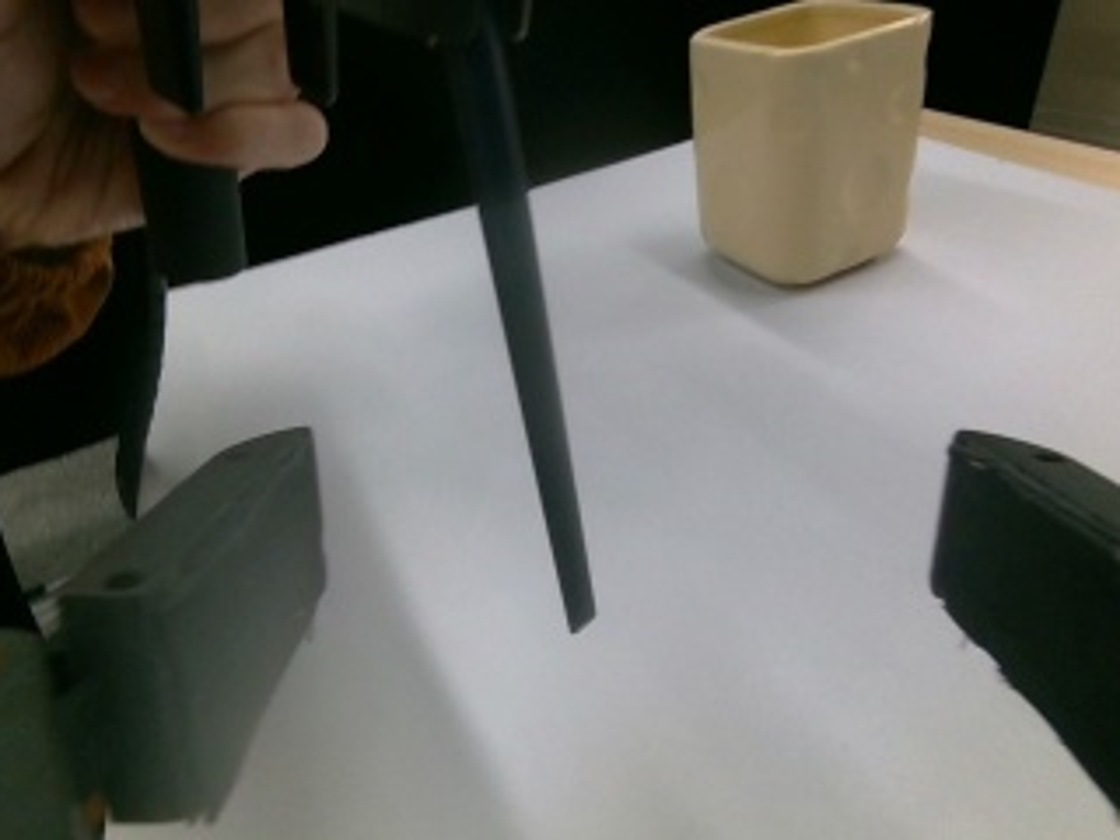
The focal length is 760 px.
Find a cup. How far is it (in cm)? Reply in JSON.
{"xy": [810, 68], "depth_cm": 30.3}
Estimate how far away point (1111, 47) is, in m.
1.242
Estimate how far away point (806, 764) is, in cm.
18.4
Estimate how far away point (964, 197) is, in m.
0.416
